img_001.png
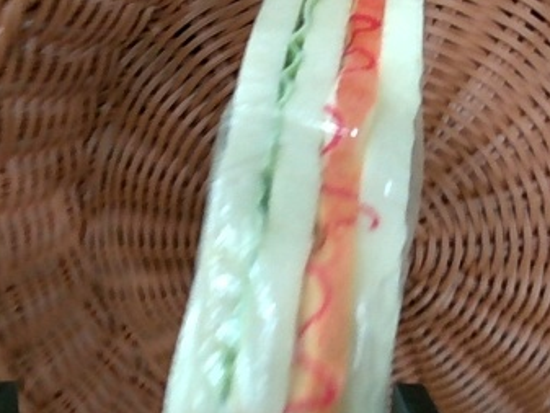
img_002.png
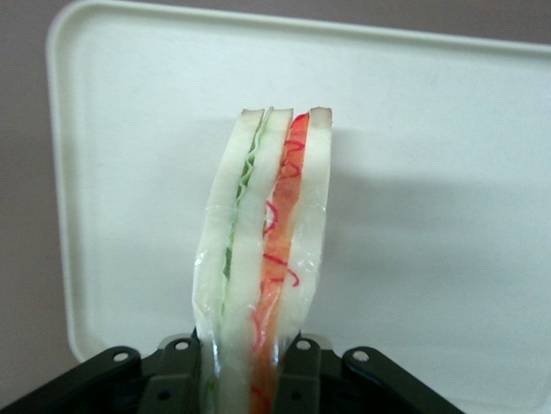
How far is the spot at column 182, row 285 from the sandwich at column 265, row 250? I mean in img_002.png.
Around 15 cm

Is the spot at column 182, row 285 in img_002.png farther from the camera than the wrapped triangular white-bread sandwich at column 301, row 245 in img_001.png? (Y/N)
Y

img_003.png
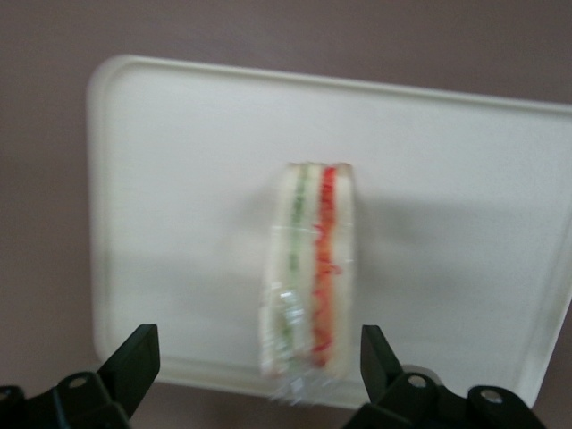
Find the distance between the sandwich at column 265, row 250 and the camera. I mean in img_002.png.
Around 12 cm

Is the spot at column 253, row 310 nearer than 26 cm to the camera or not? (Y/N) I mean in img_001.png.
Y

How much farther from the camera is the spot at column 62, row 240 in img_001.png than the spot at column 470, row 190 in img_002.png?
4 cm

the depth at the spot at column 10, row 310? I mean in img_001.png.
Around 24 cm

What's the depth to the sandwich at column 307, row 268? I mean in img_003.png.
Around 20 cm

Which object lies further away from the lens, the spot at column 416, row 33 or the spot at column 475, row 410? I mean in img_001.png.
The spot at column 475, row 410

